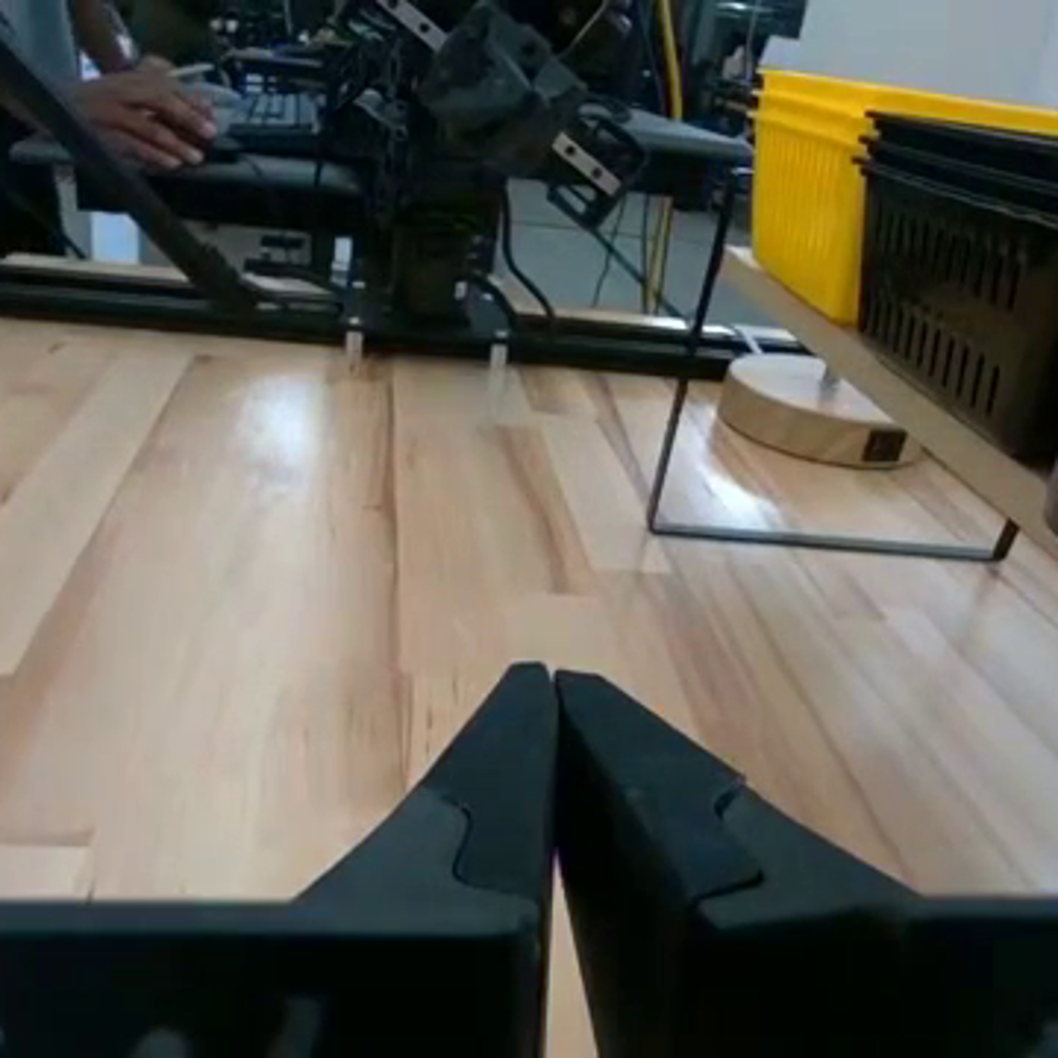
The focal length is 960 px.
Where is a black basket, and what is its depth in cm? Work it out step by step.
Position in the image: (983, 268)
Endpoints: (937, 395), (992, 196)
Apparent size = sqrt((992 - 937)^2 + (395 - 196)^2) = 206 px
True size ≈ 5.2 cm
Depth = focal length * true size / apparent size = 960 * 5.2 / 206 = 24.2 cm
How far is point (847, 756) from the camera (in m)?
0.36
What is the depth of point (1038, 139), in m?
0.20
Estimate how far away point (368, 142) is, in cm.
67.8
